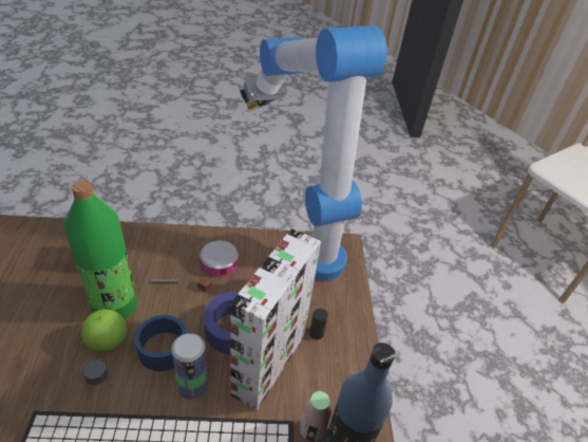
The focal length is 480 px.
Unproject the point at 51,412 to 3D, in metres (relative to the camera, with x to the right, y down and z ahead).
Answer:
(-0.403, 0.319, 0.803)

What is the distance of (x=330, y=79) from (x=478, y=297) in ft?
5.014

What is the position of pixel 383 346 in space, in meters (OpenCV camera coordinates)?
(0.117, 0.162, 0.615)

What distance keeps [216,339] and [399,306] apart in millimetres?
1199

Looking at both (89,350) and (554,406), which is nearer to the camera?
(89,350)

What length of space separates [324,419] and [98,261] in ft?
1.521

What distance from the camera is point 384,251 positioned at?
2173 mm

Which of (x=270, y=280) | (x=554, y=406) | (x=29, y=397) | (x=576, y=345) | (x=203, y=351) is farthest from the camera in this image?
(x=576, y=345)

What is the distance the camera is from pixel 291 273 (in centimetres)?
72.8

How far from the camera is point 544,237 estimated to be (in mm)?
2340

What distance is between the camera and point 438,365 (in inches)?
69.21

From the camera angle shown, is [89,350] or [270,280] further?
[89,350]

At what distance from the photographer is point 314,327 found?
0.942 m

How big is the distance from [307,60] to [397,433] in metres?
1.228

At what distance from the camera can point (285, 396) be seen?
2.863 feet

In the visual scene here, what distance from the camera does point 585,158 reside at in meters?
2.044

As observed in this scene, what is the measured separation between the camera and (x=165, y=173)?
8.006ft
